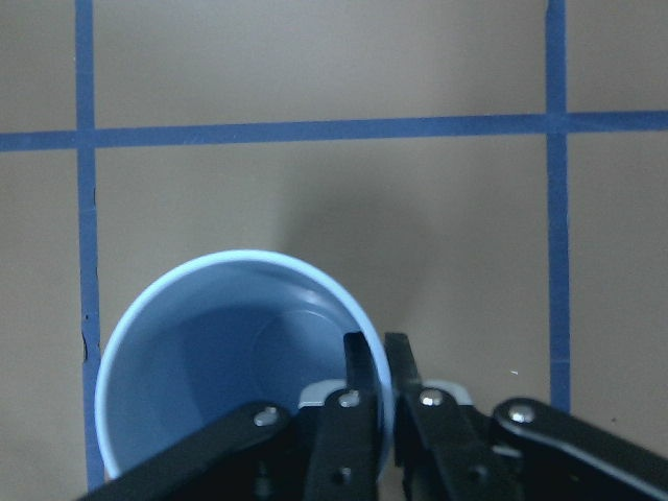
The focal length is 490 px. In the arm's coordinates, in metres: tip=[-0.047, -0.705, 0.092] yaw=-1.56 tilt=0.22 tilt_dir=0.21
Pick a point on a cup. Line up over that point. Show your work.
Cup: pixel (237, 328)
Spot straight below the gripper: (377, 367)
Gap right in the picture: about -0.059 m
Gap up in the picture: about 0.006 m
Picture right, in the arm's axes = (cos(yaw), sin(yaw)) = (cos(-1.56), sin(-1.56)) = (0.011, -1.000)
Picture up, in the arm's axes = (-sin(yaw), cos(yaw)) = (1.000, 0.011)
Move = gap right * picture right + gap up * picture up = -0.059 * (0.011, -1.000) + 0.006 * (1.000, 0.011) = (0.005, 0.059) m
New position = tip + move = (-0.047, -0.705) + (0.005, 0.059) = (-0.042, -0.646) m
Distance to move = sqrt(0.005^2 + 0.059^2) = 0.059 m
Lined up before the move (within 0.02 m)? 0.059 >= 0.02, so no
